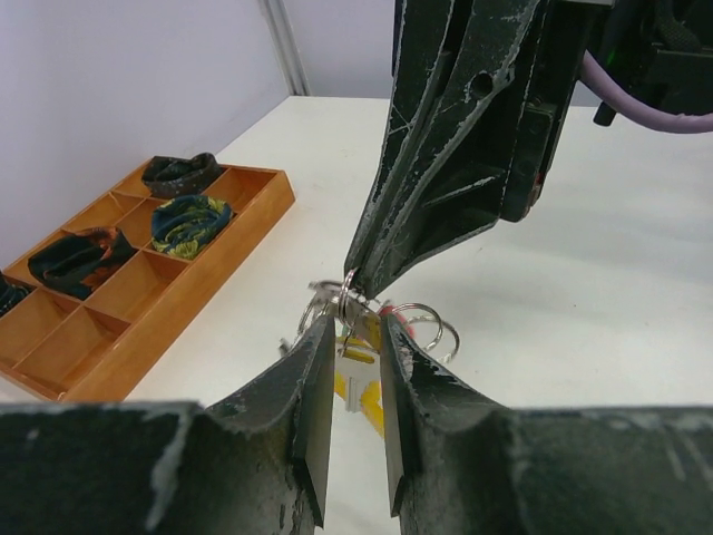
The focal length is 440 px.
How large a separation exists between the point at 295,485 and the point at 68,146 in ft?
2.142

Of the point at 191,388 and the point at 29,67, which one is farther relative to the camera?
the point at 29,67

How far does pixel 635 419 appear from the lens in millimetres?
33

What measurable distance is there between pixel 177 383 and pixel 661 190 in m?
0.525

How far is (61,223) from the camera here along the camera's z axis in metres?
0.576

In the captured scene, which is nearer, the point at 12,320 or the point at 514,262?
the point at 514,262

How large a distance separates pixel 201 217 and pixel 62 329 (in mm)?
181

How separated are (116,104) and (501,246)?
553mm

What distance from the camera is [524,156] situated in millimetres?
172

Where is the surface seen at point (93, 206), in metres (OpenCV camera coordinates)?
(-0.372, -0.082, 0.592)

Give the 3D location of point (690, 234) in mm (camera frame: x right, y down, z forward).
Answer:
(307, -30, 404)

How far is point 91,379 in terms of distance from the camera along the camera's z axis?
36.8 centimetres

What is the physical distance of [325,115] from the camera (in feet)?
2.471

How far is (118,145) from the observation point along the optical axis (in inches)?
24.31

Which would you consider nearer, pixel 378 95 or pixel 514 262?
pixel 514 262

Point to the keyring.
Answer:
(348, 284)

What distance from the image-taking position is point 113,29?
1.895 ft

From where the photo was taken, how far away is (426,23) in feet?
0.486
